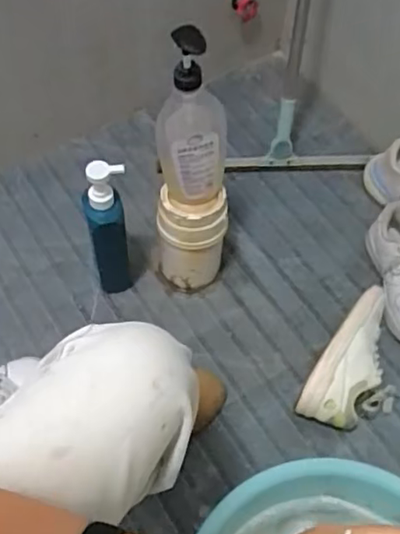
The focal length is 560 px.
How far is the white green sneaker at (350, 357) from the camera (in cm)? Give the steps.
Opposite edges: (381, 286), (306, 418)
Actual span parallel to the image plane ≈ 22.6 cm
Span in the image = √((381 − 306)² + (418 − 286)²) = 152 px
Depth = focal length × actual span / span in the image = 560 × 22.6 / 152 = 83.3 cm
